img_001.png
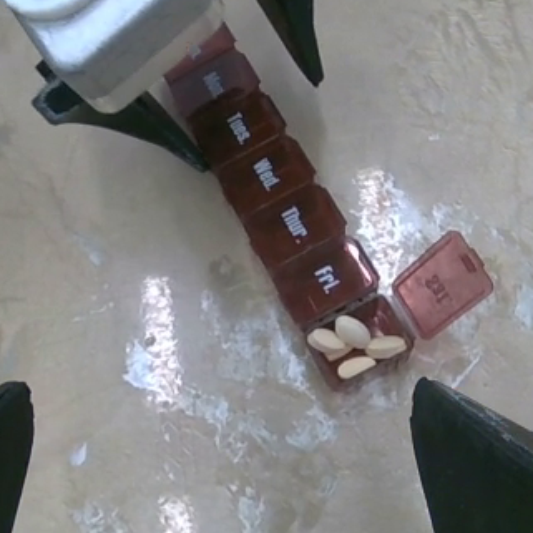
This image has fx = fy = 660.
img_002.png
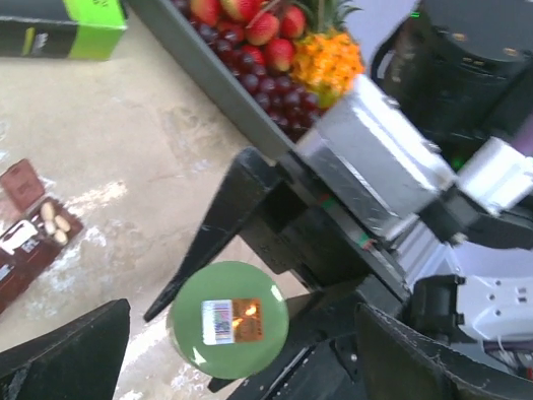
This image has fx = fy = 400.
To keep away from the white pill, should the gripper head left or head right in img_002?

right

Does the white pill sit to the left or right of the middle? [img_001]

right

